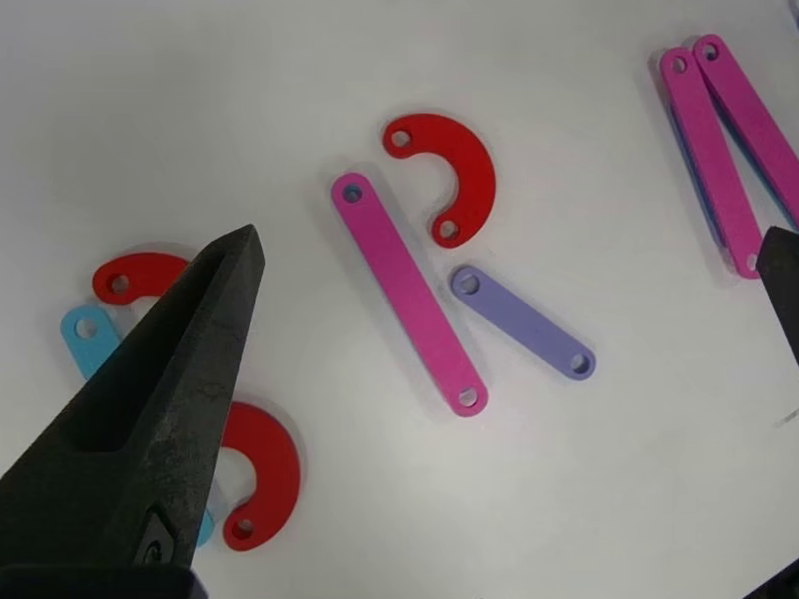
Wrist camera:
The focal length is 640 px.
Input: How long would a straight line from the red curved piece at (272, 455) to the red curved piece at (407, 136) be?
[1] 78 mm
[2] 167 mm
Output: [2]
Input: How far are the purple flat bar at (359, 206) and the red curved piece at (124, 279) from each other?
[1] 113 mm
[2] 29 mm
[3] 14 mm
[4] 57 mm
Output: [1]
